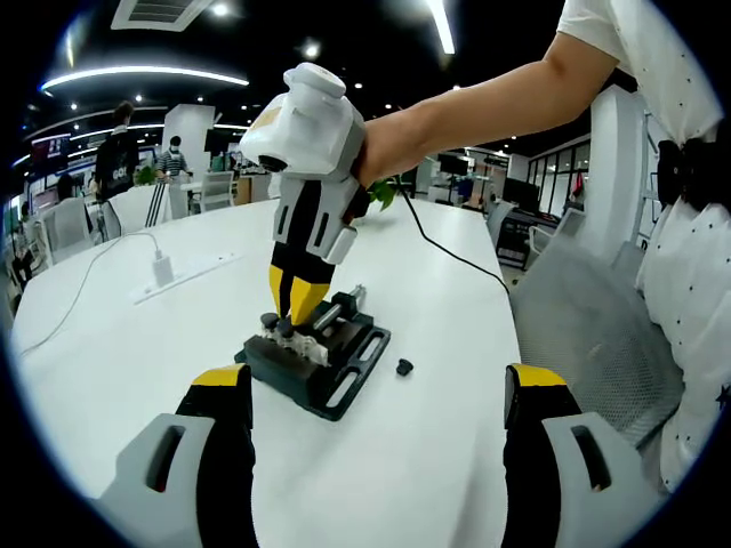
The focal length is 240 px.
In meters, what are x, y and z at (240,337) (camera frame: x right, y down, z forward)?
(-0.170, 0.090, 0.264)

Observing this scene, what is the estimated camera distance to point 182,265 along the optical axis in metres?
0.42

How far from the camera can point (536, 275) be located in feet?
1.30

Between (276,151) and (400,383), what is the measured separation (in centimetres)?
24.1

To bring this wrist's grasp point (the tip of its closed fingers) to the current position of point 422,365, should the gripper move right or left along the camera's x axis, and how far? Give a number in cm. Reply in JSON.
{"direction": "right", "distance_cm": 5.3}

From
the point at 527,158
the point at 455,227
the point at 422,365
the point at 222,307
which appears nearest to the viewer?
the point at 422,365

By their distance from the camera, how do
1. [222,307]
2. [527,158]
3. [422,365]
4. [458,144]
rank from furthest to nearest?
[527,158]
[222,307]
[422,365]
[458,144]

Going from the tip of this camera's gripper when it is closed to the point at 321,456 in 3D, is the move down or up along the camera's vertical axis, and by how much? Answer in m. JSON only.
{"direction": "down", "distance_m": 0.095}

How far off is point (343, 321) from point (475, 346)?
18.5 centimetres

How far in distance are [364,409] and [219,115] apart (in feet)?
22.94

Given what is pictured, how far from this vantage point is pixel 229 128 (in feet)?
15.53

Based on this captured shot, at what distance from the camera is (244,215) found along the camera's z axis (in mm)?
898

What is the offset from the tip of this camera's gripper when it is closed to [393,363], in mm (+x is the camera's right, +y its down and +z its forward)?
(19, 54, 149)

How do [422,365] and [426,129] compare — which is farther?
[422,365]

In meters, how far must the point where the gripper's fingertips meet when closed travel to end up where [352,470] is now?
0.11

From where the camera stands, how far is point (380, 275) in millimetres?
493

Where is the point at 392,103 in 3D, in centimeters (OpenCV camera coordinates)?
(42.3, -378.4, 467.0)

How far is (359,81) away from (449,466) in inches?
210.73

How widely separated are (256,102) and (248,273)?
6213 millimetres

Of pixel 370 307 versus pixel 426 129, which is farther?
pixel 370 307

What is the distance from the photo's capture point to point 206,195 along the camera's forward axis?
96.00 inches

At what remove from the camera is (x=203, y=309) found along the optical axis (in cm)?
29.7

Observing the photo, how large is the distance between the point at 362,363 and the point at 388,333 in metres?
0.07

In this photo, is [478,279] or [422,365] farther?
[478,279]

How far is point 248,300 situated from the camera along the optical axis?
343mm

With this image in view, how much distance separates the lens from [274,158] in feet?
0.45

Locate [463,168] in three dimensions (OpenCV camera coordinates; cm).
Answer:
(160.4, -177.0, 389.5)
